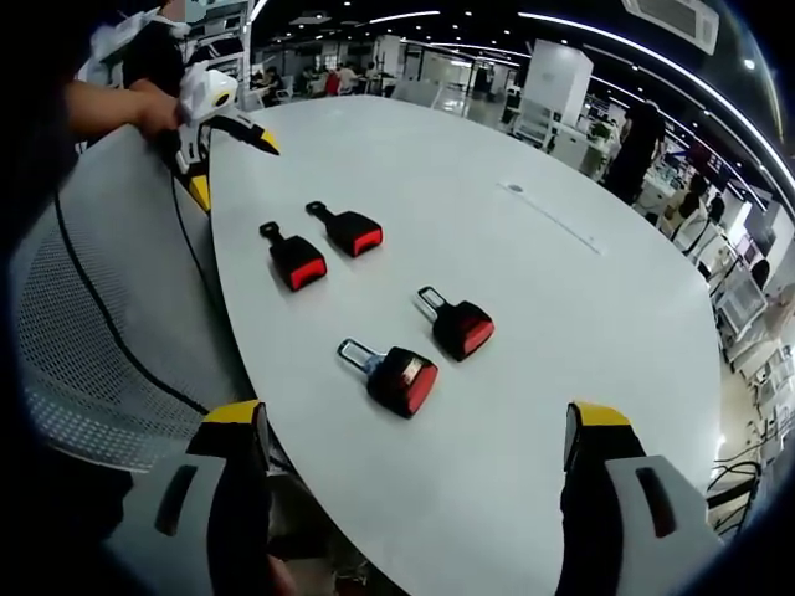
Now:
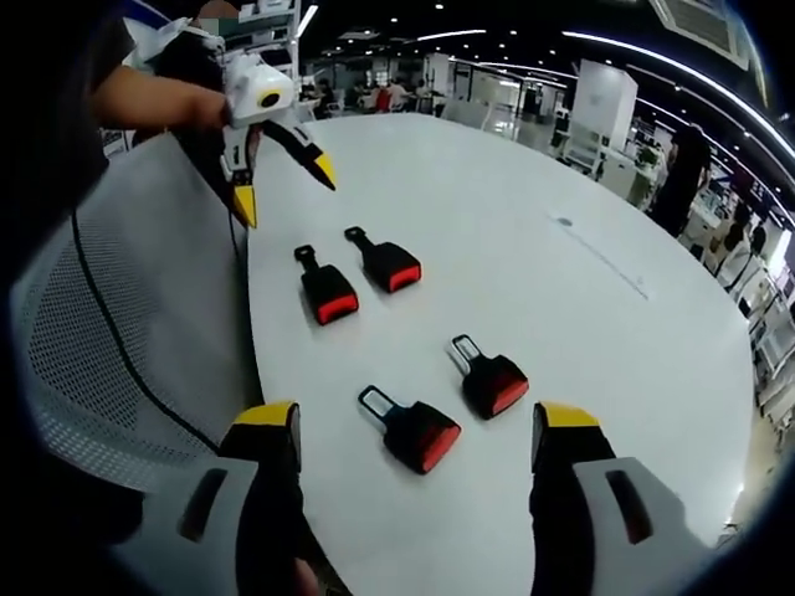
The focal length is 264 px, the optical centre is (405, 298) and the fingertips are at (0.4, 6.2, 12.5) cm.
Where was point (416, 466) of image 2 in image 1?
[401, 410]
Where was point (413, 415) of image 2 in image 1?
[391, 359]
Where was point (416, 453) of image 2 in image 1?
[399, 395]
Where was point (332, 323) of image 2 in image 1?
[303, 288]
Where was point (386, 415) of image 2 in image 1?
[366, 364]
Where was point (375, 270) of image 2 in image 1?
[339, 237]
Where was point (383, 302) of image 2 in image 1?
[348, 265]
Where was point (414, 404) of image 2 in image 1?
[390, 350]
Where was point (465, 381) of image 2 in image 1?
[434, 328]
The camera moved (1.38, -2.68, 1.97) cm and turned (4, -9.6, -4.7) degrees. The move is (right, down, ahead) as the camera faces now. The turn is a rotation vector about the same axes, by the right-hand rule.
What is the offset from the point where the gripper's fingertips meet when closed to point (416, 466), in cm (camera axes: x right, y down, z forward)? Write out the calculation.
Match in image 1: (401, 410)
Lens distortion: too large to triangulate
Estimated depth ≈ 18.1 cm
Right of the camera ≈ 0.9 cm
Down from the camera ≈ 13.4 cm
From the fingertips = (right, down, depth) - fingertips = (0.9, 13.4, 18.1) - (0.4, 6.2, 12.5) = (0.5, 7.2, 5.6) cm
Is that point where the fingertips would close? no
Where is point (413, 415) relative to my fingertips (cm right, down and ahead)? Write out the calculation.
Match in image 1: (391, 359)
Lens distortion: too large to triangulate
Estimated depth ≈ 20.2 cm
Right of the camera ≈ 0.6 cm
Down from the camera ≈ 9.6 cm
From the fingertips = (right, down, depth) - fingertips = (0.6, 9.6, 20.2) - (0.4, 6.2, 12.5) = (0.2, 3.4, 7.7) cm
Is that point where the fingertips would close? no
